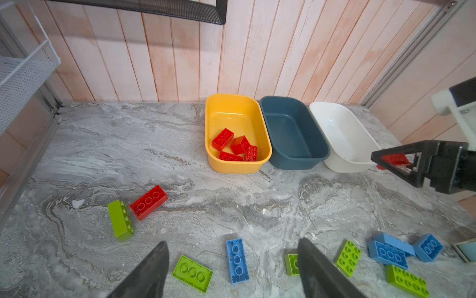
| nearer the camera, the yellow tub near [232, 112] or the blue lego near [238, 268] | the blue lego |
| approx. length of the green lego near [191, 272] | 6 cm |
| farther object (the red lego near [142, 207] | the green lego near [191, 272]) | the red lego |
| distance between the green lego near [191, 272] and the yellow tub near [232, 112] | 42 cm |
